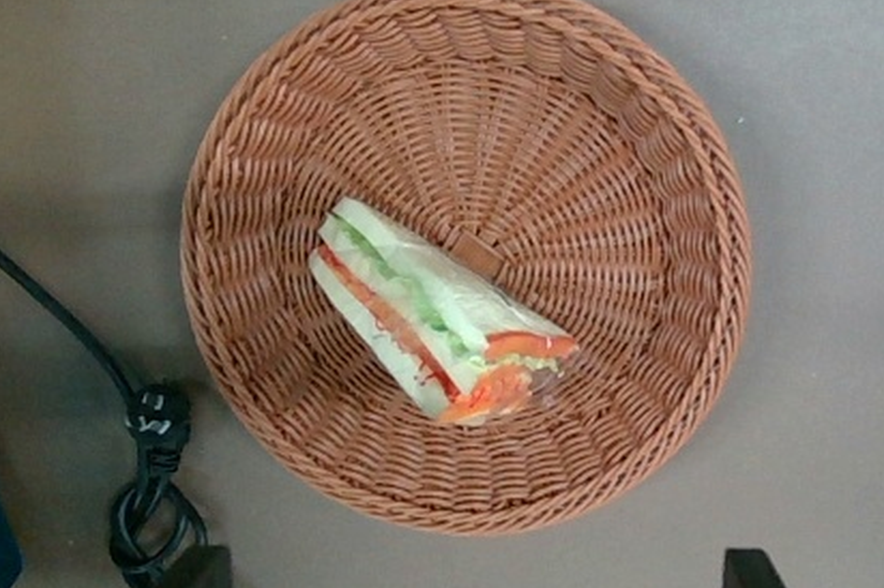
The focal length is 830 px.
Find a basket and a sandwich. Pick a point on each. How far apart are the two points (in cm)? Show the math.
Basket: pixel (494, 112), depth: about 44.2 cm
Sandwich: pixel (466, 353), depth: about 36.9 cm
Gap in the image plane: about 12.3 cm
Depth gap = 44.2 - 36.9 = 7.3 cm
Total distance = sqrt(gap in the image plane^2 + depth gap^2) = sqrt(12.3^2 + 7.3^2) = 14.3 cm
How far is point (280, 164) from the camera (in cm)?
44.8
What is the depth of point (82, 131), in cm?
46.8
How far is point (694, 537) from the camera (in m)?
0.521
